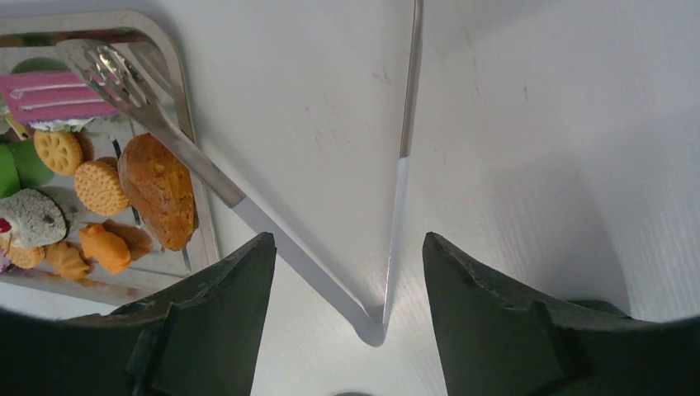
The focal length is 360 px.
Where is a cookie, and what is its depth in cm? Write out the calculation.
Location: (96, 183)
Opposite edges: (88, 161), (109, 215)
Apparent size = √((109 − 88)² + (215 − 161)²) = 58 px
Physical size ≈ 4.7 cm
Distance from the camera = focal length × physical size ÷ apparent size = 360 × 4.7 ÷ 58 = 29.2 cm
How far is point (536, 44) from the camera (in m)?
0.18
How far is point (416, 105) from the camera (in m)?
0.21
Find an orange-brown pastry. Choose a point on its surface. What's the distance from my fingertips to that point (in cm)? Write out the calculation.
Where the fingertips would meet: at (349, 238), depth ≈ 14.9 cm
Orange-brown pastry: at (153, 175), depth ≈ 25.6 cm
Ahead = object depth − fingertip depth = 25.6 − 14.9 = 10.7 cm
Right of the fingertips ≈ -14.3 cm
Down from the fingertips ≈ -3.3 cm
Straight-line distance = √(ahead² + right² + down²) = √(10.7² + (-14.3)² + (-3.3)²) = 18.2 cm
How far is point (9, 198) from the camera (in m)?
0.32
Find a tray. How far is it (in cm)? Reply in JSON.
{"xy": [30, 35], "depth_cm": 25.8}
